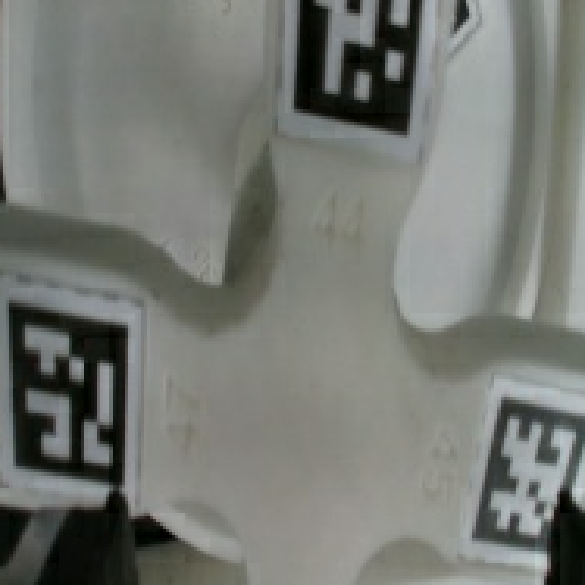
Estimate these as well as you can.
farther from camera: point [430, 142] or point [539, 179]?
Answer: Point [539, 179].
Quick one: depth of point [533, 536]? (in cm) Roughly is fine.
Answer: 10 cm.
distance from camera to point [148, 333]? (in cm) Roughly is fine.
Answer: 9 cm.
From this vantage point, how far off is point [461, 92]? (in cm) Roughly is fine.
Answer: 19 cm.
